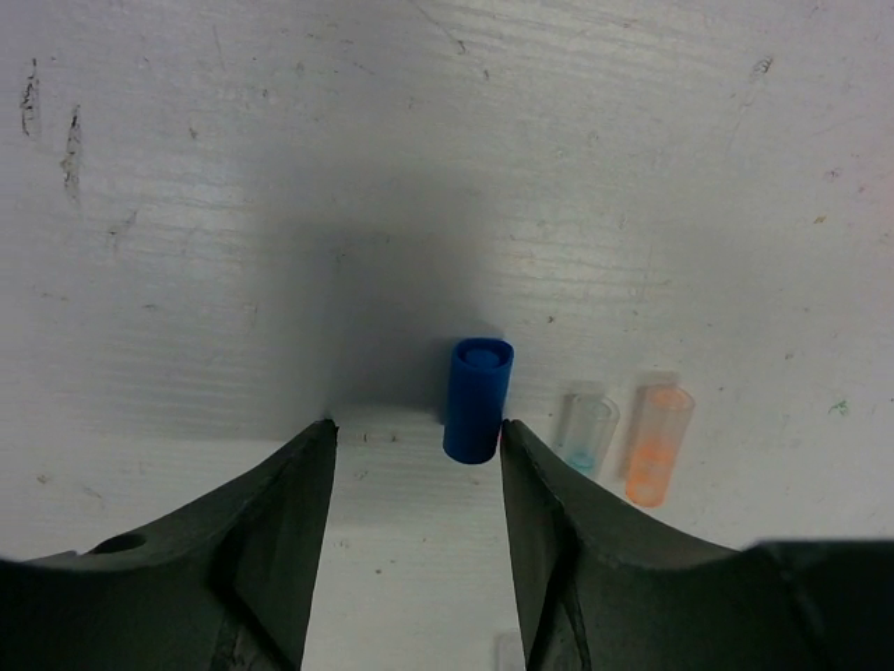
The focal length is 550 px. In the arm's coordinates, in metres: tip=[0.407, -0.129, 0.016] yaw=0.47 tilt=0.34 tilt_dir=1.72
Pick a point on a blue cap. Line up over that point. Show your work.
Blue cap: at (482, 359)
Where the gripper would land: (424, 419)
Gap right in the image ≈ 0.014 m
Gap up in the image ≈ 0.023 m
Image right, in the arm's axes = (cos(yaw), sin(yaw)) = (cos(0.47), sin(0.47)) = (0.892, 0.453)
Image up, in the arm's axes = (-sin(yaw), cos(yaw)) = (-0.453, 0.892)
Move = gap right · image right + gap up · image up = 0.014 · (0.892, 0.453) + 0.023 · (-0.453, 0.892) = (0.002, 0.027) m
Target = tip + move = (0.407, -0.129) + (0.002, 0.027) = (0.409, -0.102) m
Distance to move = √(0.002² + 0.027²) = 0.027 m
Lined up already (within 0.02 m)? 0.027 ≥ 0.02, so no
